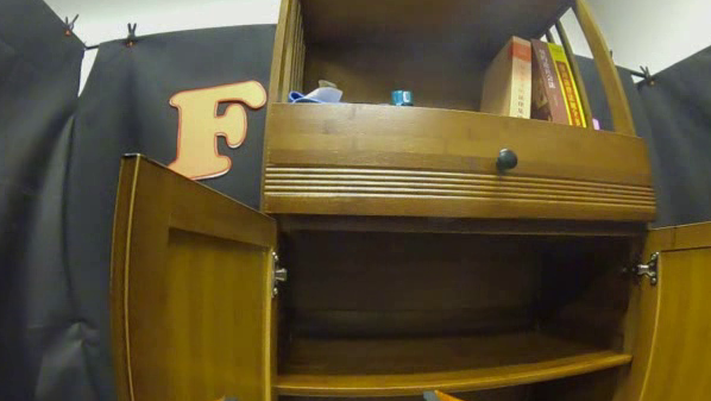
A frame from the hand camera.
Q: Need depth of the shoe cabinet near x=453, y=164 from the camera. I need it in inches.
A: ~17.5 inches
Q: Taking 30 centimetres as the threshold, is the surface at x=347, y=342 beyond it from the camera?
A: Yes
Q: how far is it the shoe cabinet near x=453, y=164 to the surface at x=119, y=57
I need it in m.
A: ~1.163 metres
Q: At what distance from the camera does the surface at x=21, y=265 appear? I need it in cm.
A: ~60.5 centimetres
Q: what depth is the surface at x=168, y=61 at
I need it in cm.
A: ~102.9 centimetres
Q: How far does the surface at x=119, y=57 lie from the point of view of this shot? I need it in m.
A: ~1.005 metres
